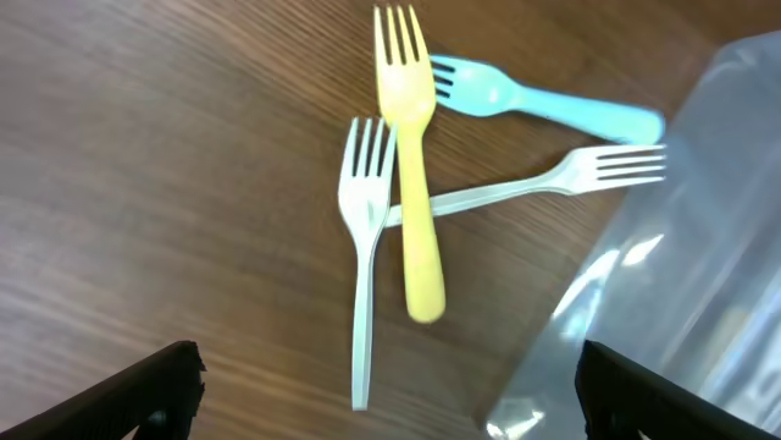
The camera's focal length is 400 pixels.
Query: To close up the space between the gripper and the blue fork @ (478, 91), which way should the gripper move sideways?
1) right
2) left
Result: 1)
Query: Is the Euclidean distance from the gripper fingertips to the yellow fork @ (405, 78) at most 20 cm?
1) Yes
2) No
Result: 1)
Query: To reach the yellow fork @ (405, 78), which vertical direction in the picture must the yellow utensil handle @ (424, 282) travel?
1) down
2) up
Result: 2)
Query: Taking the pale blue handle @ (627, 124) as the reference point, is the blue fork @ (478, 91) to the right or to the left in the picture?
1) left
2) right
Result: 1)
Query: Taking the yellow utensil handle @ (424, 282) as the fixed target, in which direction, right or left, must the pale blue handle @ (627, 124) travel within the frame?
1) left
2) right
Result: 1)
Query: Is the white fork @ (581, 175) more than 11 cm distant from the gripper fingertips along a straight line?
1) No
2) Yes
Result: 2)
